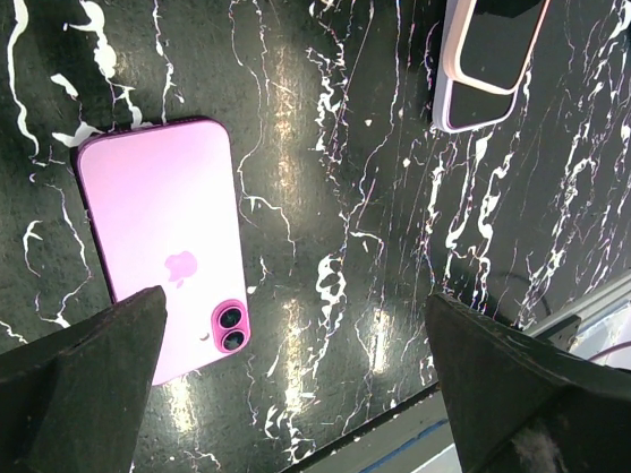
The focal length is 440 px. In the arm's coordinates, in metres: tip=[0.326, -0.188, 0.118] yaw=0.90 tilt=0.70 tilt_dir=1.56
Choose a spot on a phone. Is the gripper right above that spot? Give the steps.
Phone: at (156, 185)
Spot straight below the gripper: (189, 207)
Gap right in the picture ≈ -0.015 m
Gap up in the picture ≈ 0.014 m
Picture right, in the arm's axes = (cos(yaw), sin(yaw)) = (cos(0.90), sin(0.90)) = (0.622, 0.783)
Picture up, in the arm's axes = (-sin(yaw), cos(yaw)) = (-0.783, 0.622)
Move = gap right · picture right + gap up · picture up = -0.015 · (0.622, 0.783) + 0.014 · (-0.783, 0.622) = (-0.020, -0.003) m
New position = tip + move = (0.326, -0.188) + (-0.020, -0.003) = (0.306, -0.191) m
Distance to move = √((-0.020)² + (-0.003)²) = 0.02022 m
Lined up (within 0.02 m)? 0.02022 ≥ 0.02, so no
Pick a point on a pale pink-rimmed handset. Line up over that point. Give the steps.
Pale pink-rimmed handset: at (455, 41)
Spot straight below the gripper: (189, 207)
Gap right in the picture ≈ 0.157 m
Gap up in the picture ≈ 0.077 m
Picture right, in the arm's axes = (cos(yaw), sin(yaw)) = (cos(0.90), sin(0.90)) = (0.622, 0.783)
Picture up, in the arm's axes = (-sin(yaw), cos(yaw)) = (-0.783, 0.622)
Move = gap right · picture right + gap up · picture up = 0.157 · (0.622, 0.783) + 0.077 · (-0.783, 0.622) = (0.037, 0.171) m
New position = tip + move = (0.326, -0.188) + (0.037, 0.171) = (0.363, -0.017) m
Distance to move = √(0.037² + 0.171²) = 0.175 m
Lined up before the move (within 0.02 m)? 0.175 ≥ 0.02, so no
